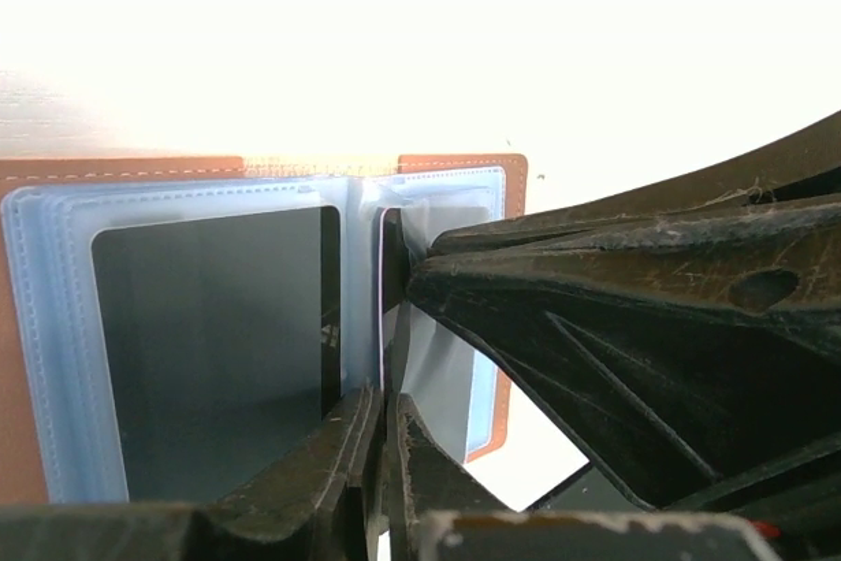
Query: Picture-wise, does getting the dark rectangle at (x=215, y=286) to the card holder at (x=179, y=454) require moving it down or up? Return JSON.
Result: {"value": "down"}
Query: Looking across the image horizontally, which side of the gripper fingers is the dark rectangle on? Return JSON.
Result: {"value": "left"}
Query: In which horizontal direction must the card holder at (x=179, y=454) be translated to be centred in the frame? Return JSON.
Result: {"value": "right"}
